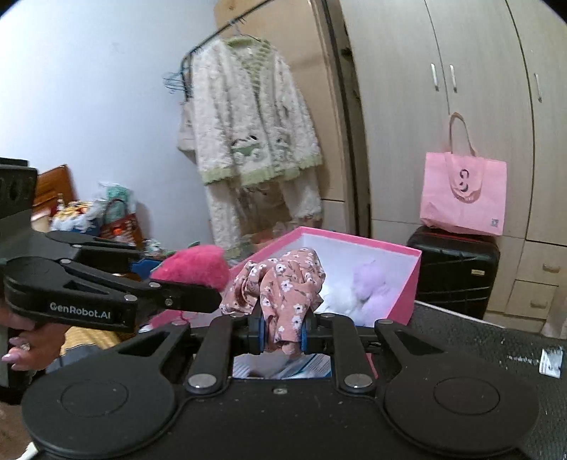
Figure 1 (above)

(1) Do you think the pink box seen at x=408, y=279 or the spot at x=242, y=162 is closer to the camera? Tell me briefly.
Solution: It's the pink box seen at x=408, y=279.
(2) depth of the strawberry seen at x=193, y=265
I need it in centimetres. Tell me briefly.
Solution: Looks like 17.3 cm.
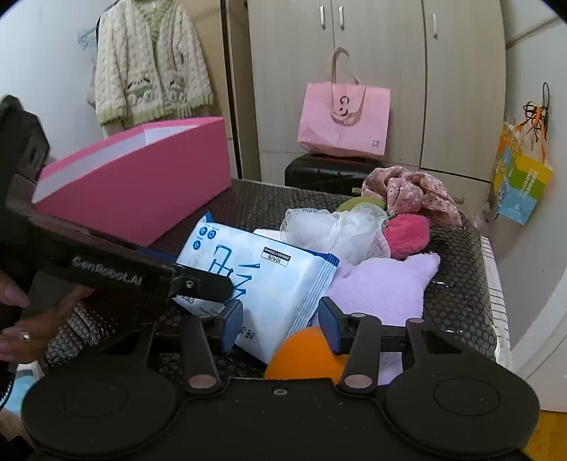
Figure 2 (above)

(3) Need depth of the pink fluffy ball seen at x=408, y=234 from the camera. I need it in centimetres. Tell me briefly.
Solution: About 21.2 cm.
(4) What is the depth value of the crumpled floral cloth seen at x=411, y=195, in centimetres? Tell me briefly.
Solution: Estimated at 20.9 cm.
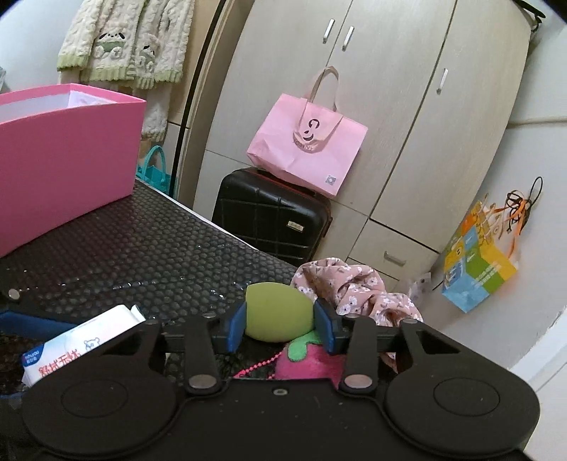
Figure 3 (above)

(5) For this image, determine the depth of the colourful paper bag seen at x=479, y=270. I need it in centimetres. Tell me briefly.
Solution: Around 50.1 cm.
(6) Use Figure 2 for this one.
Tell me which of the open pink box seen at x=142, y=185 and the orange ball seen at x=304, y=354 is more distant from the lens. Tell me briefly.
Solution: That's the open pink box.
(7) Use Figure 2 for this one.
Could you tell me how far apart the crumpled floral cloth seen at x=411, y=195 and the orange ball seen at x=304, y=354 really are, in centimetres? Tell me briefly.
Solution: Around 16.5 cm, point to point.
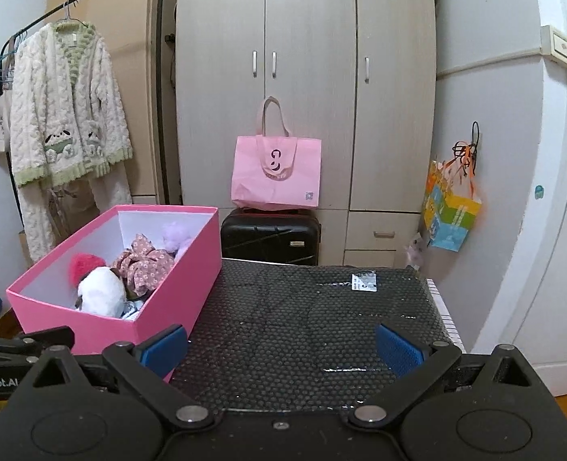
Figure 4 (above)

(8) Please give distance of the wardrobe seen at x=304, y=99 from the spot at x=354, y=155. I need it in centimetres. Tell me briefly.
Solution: Close to 29.9 cm.
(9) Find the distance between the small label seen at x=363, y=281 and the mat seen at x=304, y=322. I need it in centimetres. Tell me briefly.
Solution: Around 13.6 cm, point to point.
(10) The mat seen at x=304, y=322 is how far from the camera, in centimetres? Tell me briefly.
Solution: 40.1 cm.
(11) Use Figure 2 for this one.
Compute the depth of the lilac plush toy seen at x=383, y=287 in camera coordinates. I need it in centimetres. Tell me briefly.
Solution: I'd say 15.2 cm.
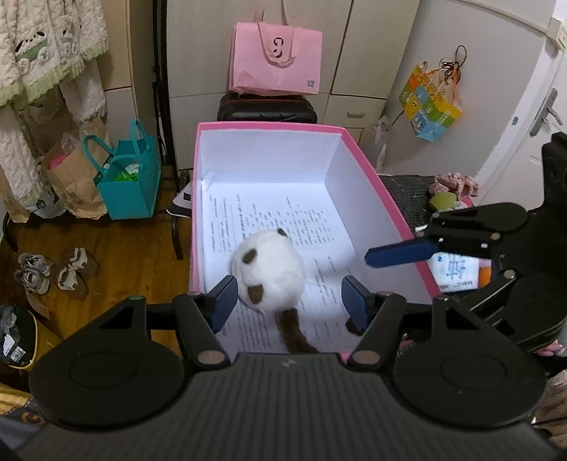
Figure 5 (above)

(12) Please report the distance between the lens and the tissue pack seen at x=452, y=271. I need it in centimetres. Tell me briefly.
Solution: Maybe 32.9 cm.
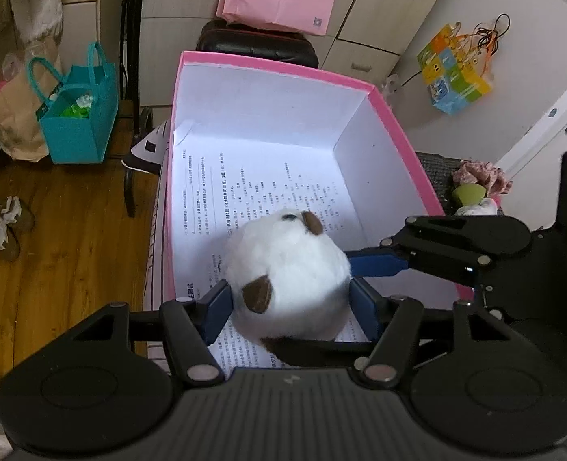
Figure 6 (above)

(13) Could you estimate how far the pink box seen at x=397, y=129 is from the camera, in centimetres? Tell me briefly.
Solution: Maybe 26.7 cm.
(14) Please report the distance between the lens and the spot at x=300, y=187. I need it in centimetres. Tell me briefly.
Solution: 33.3 cm.
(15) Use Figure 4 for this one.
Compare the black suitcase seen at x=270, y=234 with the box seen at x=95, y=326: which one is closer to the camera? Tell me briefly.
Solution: The box is closest.
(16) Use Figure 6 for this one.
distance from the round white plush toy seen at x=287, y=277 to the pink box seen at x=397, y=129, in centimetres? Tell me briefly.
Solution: Around 20.6 cm.
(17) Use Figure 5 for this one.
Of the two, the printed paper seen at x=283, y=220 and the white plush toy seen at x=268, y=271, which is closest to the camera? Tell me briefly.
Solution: Pretty sure it's the white plush toy.
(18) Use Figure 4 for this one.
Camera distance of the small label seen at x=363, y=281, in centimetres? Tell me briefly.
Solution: Its depth is about 47.9 cm.
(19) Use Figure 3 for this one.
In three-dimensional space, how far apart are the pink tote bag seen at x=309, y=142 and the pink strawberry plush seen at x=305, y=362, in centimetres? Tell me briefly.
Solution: Straight line: 75.5 cm.
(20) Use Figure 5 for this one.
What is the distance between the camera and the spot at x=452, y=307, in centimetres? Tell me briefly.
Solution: I'd estimate 7.9 cm.
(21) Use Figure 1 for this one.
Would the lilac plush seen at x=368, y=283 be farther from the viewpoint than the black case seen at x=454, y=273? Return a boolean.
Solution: false
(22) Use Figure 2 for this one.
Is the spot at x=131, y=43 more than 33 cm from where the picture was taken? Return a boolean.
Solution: true
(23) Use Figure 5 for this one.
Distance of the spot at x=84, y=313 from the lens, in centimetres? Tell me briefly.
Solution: Depth: 78.3 cm.
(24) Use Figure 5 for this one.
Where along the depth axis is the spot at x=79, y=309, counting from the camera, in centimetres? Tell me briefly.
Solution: Approximately 78.4 cm.
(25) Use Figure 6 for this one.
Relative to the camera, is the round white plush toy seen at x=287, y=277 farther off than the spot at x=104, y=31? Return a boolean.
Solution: false
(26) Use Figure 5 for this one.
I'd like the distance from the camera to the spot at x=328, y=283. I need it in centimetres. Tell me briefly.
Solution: About 32.0 cm from the camera.
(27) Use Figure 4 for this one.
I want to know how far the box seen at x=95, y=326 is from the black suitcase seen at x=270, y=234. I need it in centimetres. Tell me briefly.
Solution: That's roughly 84.2 cm.
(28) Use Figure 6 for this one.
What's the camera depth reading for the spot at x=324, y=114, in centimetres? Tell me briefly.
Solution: I'd estimate 32.0 cm.
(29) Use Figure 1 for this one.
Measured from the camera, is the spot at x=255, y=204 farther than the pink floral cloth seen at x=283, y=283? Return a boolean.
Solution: true
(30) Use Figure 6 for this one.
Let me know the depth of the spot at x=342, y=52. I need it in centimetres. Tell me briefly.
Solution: The depth is 103.0 cm.
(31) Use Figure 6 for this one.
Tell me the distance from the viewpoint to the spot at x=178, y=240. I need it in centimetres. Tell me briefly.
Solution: That's 25.7 cm.
